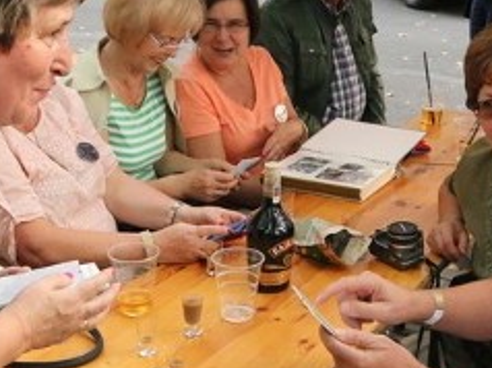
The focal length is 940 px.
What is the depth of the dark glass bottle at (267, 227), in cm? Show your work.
Opposite edges: (272, 162), (267, 293)
Actual span ≈ 34.7 cm
Span in pixels = √((272 - 267)² + (293 - 162)²) = 131 px
Distance = focal length × actual span / span in pixels = 940 × 34.7 / 131 = 249.0 cm
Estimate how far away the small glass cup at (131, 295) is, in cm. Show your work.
Opposite edges: (143, 233), (143, 358)
Actual span ≈ 30.6 cm
Span in pixels = 358 - 233 = 125 px
Distance = focal length × actual span / span in pixels = 940 × 30.6 / 125 = 230.1 cm
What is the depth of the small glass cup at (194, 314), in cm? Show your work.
Opposite edges: (192, 295), (192, 338)
Actual span ≈ 10.2 cm
Span in pixels = 338 - 295 = 43 px
Distance = focal length × actual span / span in pixels = 940 × 10.2 / 43 = 223.0 cm
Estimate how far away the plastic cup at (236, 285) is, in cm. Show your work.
Opposite edges: (235, 246), (235, 323)
Actual span ≈ 19.4 cm
Span in pixels = 323 - 246 = 77 px
Distance = focal length × actual span / span in pixels = 940 × 19.4 / 77 = 236.8 cm
